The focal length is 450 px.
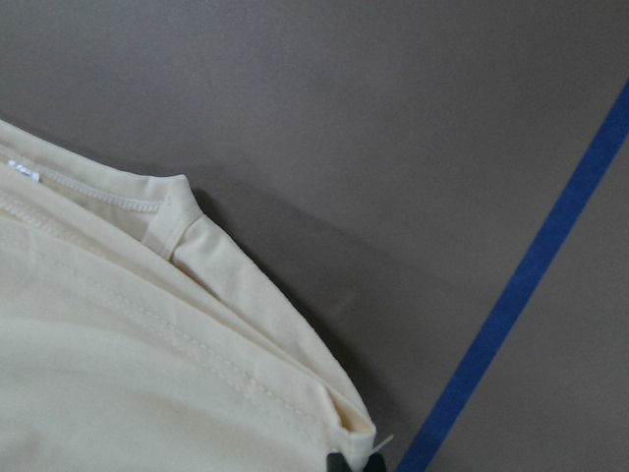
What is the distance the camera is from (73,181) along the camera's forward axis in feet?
0.694

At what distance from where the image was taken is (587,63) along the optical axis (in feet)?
0.568

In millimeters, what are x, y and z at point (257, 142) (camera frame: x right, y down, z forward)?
(-25, -40, 197)

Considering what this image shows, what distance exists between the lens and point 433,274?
0.186 m

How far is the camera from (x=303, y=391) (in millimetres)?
170

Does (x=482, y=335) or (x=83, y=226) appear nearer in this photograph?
(x=482, y=335)

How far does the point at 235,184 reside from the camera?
0.199m

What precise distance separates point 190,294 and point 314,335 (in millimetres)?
56

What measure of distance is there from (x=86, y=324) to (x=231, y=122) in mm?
110

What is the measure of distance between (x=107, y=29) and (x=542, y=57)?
18.7 cm

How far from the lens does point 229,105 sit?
7.81 inches

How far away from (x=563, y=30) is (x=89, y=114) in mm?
205

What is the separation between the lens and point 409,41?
0.185 metres

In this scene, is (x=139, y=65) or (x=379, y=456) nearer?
(x=379, y=456)

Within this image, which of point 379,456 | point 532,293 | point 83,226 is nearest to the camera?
point 379,456

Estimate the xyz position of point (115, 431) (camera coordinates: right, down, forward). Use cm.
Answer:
(-9.0, 8.8, 20.3)

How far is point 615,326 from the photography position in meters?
0.174

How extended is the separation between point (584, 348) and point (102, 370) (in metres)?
0.200

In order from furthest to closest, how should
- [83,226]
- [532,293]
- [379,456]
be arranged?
[83,226] > [532,293] > [379,456]

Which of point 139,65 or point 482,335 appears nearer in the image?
point 482,335

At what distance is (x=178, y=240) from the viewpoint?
19.9 cm

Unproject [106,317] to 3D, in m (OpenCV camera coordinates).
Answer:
(-0.092, 0.036, 0.200)

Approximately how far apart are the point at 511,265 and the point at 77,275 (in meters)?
0.186
